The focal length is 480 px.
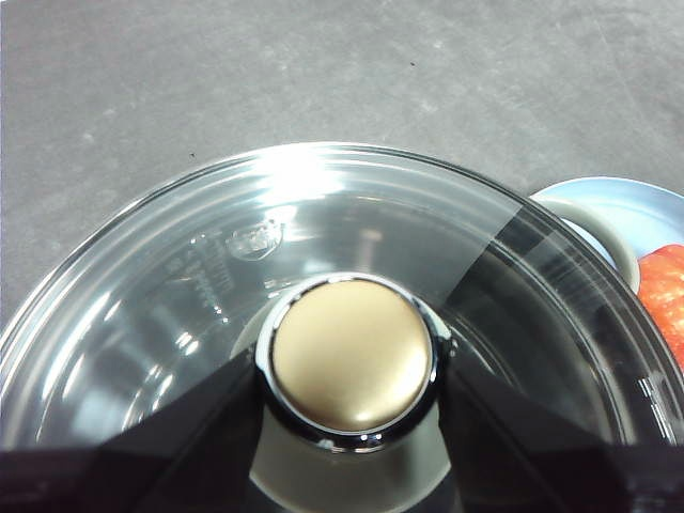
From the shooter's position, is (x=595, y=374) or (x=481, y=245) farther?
(x=481, y=245)

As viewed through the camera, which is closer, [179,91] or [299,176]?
[299,176]

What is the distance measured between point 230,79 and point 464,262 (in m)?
0.33

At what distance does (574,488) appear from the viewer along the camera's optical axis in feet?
0.24

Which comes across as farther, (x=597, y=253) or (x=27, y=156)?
(x=27, y=156)

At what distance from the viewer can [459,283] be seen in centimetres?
23.6

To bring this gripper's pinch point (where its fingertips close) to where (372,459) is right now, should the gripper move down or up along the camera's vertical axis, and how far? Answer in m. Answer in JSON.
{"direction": "down", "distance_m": 0.021}

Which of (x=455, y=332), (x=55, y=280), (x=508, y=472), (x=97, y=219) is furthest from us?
(x=97, y=219)

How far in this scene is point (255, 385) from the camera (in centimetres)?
12.0

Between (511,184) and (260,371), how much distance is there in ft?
1.10

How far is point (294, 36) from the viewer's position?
1.618ft

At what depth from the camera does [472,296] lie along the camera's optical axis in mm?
235

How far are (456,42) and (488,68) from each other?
4.9 cm

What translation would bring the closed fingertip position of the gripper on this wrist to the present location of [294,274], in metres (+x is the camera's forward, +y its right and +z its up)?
(0.116, -0.029, 0.018)

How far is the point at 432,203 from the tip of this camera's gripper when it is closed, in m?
0.12

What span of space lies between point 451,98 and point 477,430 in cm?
39.7

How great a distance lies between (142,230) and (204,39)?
353mm

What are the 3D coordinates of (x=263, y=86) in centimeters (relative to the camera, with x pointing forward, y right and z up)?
(45.2, -8.0, 15.9)

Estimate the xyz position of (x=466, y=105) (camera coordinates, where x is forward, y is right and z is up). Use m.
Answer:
(0.449, 0.107, 0.141)

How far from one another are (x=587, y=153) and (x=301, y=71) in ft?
0.89

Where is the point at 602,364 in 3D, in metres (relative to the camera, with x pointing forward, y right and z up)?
(0.194, 0.100, -0.043)

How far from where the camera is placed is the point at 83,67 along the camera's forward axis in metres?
0.46

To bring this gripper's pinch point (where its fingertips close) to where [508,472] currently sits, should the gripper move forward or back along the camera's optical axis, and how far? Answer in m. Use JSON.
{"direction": "back", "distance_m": 0.039}

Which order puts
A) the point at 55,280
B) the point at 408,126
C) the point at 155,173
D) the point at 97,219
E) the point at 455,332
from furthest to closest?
1. the point at 408,126
2. the point at 155,173
3. the point at 97,219
4. the point at 455,332
5. the point at 55,280

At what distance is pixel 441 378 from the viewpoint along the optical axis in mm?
120

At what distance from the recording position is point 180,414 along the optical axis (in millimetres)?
91

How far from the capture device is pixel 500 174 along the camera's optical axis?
0.41m
